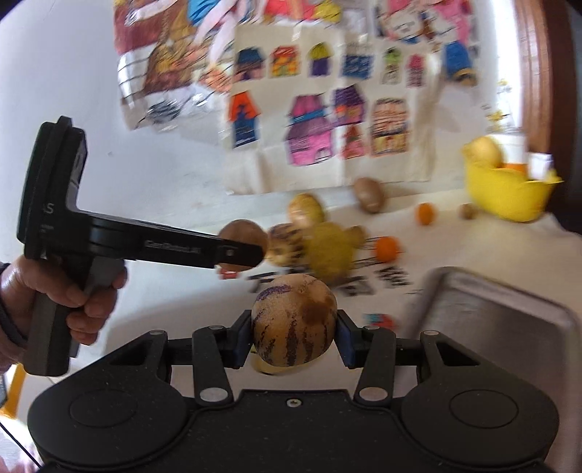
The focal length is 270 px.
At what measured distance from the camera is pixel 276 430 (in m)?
0.046

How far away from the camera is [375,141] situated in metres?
0.415

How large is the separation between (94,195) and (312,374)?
0.410 meters

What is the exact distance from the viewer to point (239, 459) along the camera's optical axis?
3.8cm

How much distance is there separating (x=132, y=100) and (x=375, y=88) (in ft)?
1.215

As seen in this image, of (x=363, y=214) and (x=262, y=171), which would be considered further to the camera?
(x=363, y=214)

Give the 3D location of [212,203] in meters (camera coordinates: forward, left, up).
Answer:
(0.407, 0.127, 0.076)

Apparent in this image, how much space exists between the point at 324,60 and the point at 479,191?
33.8 centimetres

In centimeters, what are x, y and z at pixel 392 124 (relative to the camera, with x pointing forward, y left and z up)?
(40.6, -16.7, 21.6)

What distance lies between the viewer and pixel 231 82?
1.047ft

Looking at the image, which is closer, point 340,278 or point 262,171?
point 340,278

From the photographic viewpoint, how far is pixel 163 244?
0.477 ft

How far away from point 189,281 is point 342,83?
1.159 feet

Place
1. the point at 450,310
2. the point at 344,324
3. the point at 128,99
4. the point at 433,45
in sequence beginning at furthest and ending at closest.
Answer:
the point at 433,45
the point at 128,99
the point at 450,310
the point at 344,324

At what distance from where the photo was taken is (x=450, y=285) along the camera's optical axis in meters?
0.261

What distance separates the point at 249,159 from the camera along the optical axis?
1.254 feet

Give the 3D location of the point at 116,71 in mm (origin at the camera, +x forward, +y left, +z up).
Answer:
(261, 253, 257)

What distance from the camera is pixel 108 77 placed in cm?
26.1

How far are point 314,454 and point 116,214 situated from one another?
1.480 feet

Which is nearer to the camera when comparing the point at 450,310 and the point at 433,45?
the point at 450,310

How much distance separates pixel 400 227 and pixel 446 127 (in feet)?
0.837

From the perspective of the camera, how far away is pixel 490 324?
210 millimetres

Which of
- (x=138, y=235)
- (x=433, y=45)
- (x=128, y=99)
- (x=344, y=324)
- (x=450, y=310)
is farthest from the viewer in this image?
(x=433, y=45)
